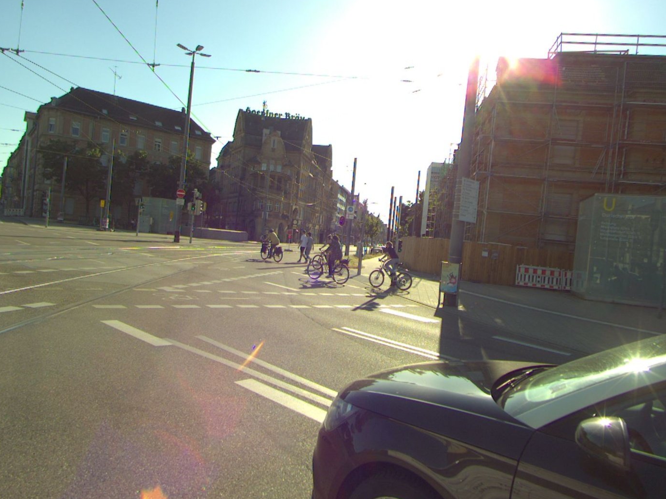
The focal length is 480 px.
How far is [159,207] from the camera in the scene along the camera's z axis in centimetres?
5671

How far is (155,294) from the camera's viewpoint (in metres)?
9.74

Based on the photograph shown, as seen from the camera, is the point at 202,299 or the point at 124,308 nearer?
the point at 124,308

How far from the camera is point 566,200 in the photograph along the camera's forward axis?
27519mm

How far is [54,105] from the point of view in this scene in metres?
67.4

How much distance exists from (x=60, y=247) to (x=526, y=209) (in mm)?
24282

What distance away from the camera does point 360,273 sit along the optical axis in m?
23.4

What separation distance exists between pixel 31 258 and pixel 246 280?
6.50 m

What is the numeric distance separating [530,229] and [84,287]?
24.8 m

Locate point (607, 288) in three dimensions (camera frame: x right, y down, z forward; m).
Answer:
(10.84, 1.49, 19.02)

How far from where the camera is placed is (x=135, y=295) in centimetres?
926

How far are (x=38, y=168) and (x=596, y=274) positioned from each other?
74014mm

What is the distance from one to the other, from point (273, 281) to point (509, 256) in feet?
46.0

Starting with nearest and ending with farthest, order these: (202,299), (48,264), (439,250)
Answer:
(202,299) < (48,264) < (439,250)

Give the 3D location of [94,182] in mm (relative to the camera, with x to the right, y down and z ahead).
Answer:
(-31329, -8462, 61600)

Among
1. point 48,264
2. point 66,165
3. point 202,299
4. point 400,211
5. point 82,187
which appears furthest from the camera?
point 82,187

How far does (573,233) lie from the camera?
27564 millimetres

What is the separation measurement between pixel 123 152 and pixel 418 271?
59487 mm

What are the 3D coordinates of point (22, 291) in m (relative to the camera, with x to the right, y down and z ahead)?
(-5.60, 0.72, 8.45)

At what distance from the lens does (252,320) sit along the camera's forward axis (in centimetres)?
830

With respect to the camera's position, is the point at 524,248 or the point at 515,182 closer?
the point at 524,248

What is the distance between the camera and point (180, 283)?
1204 centimetres

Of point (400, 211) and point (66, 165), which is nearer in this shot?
point (400, 211)
